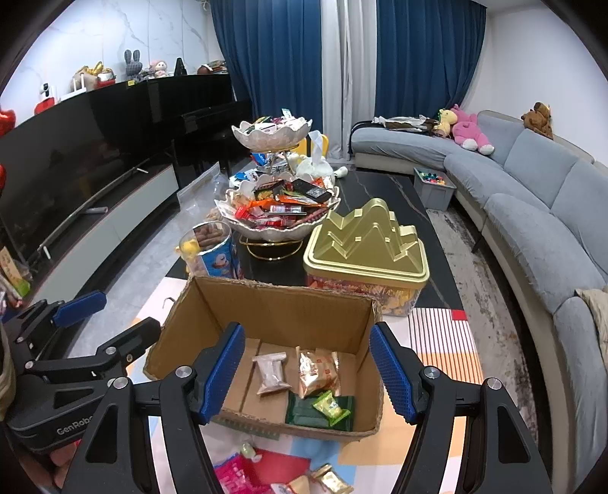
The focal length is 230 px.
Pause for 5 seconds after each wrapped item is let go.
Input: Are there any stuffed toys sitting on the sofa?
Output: yes, there are
Input: Any idea how far the box seen at (x=266, y=304) is from the spot at pixel (x=280, y=431) (metres)?
Output: That's roughly 0.167 m.
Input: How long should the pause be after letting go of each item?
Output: 5 seconds
Input: Estimate the camera's range to the spot at pixel (x=319, y=262). (in metres)
Output: I'd estimate 0.365 m.
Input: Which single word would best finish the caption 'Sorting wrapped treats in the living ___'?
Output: room
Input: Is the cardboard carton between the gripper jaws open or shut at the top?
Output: open
Input: Going by depth from the camera, is the spot at pixel (x=332, y=148) the nearer one relative to the spot at pixel (x=209, y=219)? Answer yes or no.
Output: No
Input: Next: the spot at pixel (x=188, y=371) or the box seen at (x=266, y=304), which is closer to the camera?
Output: That's the spot at pixel (x=188, y=371).
